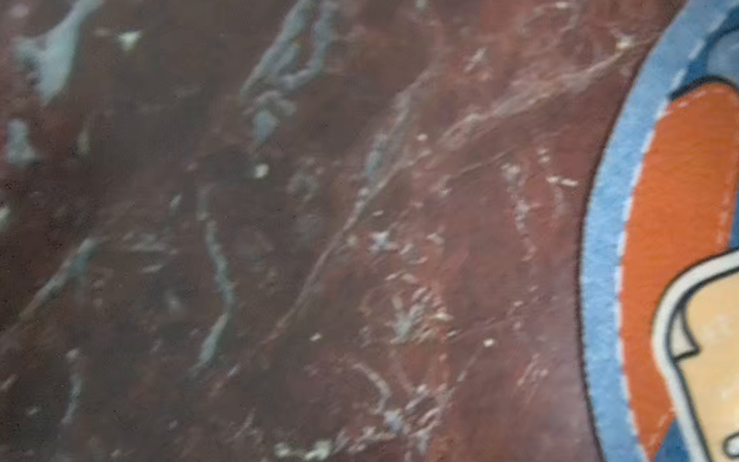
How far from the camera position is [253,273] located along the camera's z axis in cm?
11.6

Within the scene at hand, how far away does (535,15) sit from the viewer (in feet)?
0.355

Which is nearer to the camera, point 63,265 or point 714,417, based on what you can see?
point 714,417

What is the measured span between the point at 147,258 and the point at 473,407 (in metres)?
0.080

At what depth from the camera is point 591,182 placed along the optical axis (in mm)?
100

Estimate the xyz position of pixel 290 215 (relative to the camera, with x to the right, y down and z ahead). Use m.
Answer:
(-0.016, -0.003, 0.116)

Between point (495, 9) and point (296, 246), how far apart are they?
0.220 ft

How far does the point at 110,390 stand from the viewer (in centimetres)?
12.0

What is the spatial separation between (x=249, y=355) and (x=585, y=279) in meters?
0.076

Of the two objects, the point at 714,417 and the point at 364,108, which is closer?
the point at 714,417

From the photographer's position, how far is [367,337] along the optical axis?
107 mm

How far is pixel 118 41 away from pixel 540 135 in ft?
0.324

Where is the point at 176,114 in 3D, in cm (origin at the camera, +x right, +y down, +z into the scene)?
(-4.1, -2.4, 12.6)

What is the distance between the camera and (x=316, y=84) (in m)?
0.119

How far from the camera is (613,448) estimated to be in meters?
0.089

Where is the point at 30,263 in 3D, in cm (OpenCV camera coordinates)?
(-7.4, 0.8, 12.9)

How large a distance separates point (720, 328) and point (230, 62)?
0.400 feet

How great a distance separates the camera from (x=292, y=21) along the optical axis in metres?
0.122

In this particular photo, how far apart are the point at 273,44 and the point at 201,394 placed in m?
0.075

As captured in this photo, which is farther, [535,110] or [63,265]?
[63,265]

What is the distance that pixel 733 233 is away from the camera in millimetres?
89
